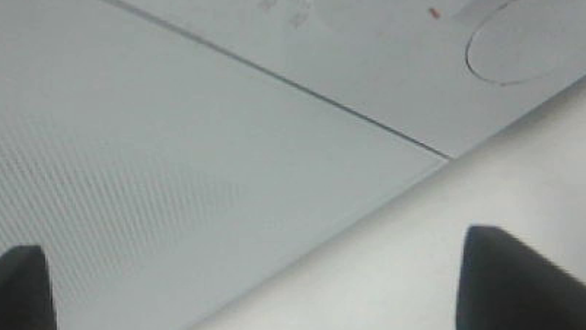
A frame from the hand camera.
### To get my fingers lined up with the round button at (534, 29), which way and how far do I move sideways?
Roughly 7.3 cm right for the round button at (534, 29).

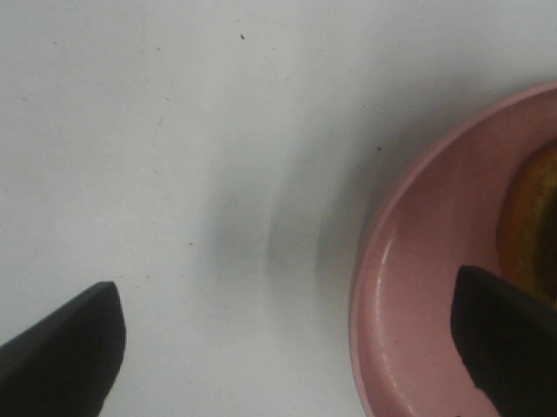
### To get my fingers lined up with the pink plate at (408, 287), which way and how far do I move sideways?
Roughly 6.3 cm right for the pink plate at (408, 287).

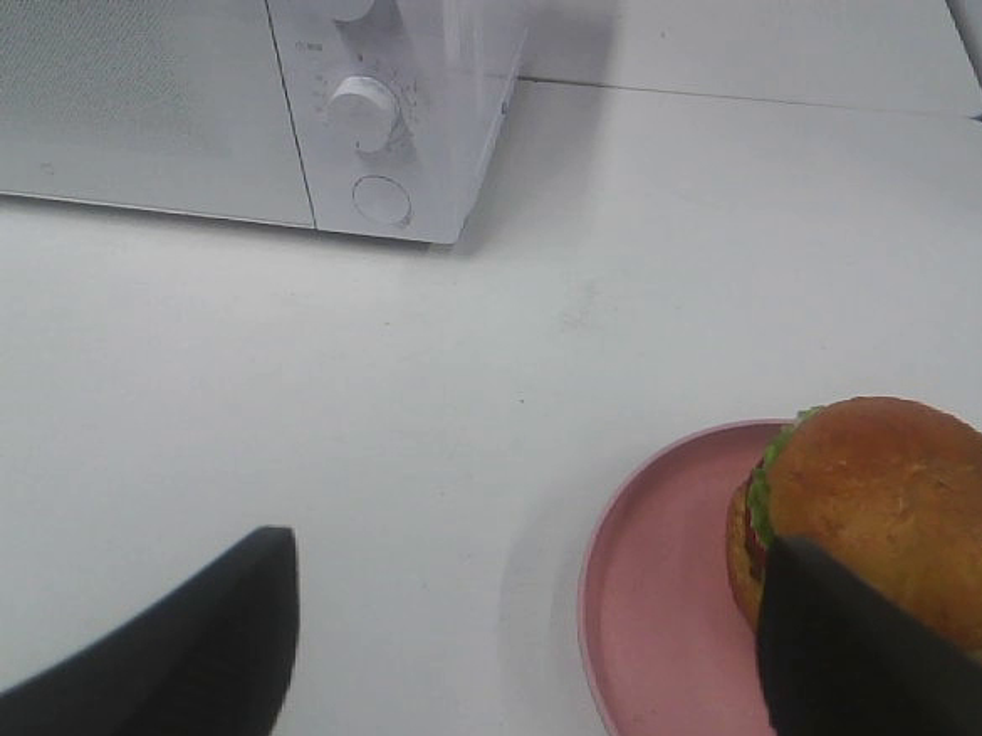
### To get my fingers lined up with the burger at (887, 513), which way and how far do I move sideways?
Roughly 12.1 cm right for the burger at (887, 513).

